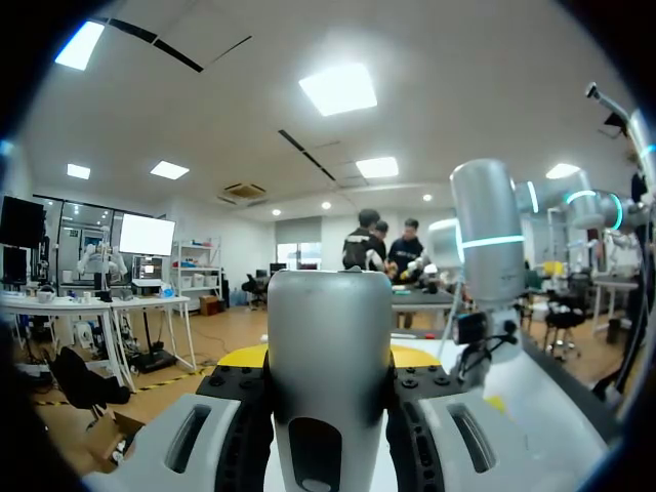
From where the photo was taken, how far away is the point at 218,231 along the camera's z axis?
474.6cm

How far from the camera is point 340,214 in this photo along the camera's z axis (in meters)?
5.435

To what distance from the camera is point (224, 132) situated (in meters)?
2.132

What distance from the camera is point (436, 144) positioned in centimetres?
246.1

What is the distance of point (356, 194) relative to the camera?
169.72 inches

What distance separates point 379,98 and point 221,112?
1.669 m

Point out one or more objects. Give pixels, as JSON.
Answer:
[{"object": "probe", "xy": [330, 370]}]

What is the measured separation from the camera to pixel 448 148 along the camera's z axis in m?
2.505

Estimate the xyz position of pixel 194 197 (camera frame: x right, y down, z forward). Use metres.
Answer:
(-3.144, -1.266, 4.081)

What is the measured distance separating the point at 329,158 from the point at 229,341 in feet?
9.854

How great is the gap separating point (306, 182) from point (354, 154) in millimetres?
1279

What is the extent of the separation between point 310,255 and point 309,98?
411.4 cm

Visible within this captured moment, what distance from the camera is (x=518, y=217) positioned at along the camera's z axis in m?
0.208

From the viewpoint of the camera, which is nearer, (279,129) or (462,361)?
(462,361)

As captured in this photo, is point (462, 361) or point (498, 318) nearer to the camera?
point (498, 318)

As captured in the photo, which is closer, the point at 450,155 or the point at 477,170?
the point at 477,170

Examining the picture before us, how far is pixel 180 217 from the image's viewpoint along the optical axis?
390.8 centimetres

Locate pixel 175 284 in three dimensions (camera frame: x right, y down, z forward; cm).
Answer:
(-323.5, 64.4, 358.7)
